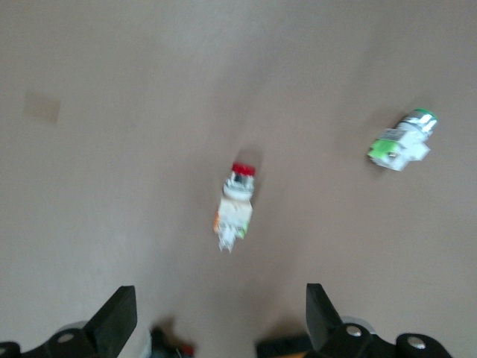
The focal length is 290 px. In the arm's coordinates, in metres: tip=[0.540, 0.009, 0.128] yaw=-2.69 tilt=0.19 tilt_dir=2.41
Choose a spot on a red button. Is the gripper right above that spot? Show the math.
Red button: pixel (235, 204)
Going straight down, the gripper lands at: (221, 218)
Error right in the picture ≈ 0.014 m
Error up in the picture ≈ 0.012 m
Picture right, in the arm's axes = (cos(yaw), sin(yaw)) = (cos(-2.69), sin(-2.69)) = (-0.900, -0.436)
Picture up, in the arm's axes = (-sin(yaw), cos(yaw)) = (0.436, -0.900)
Move = error right × picture right + error up × picture up = 0.014 × (-0.900, -0.436) + 0.012 × (0.436, -0.900) = (-0.007, -0.017) m
Target = tip + move = (0.540, 0.009) + (-0.007, -0.017) = (0.533, -0.008) m
Length of the move = √((-0.007)² + (-0.017)²) = 0.018 m
Lined up (within 0.02 m)? 0.018 < 0.02, so yes
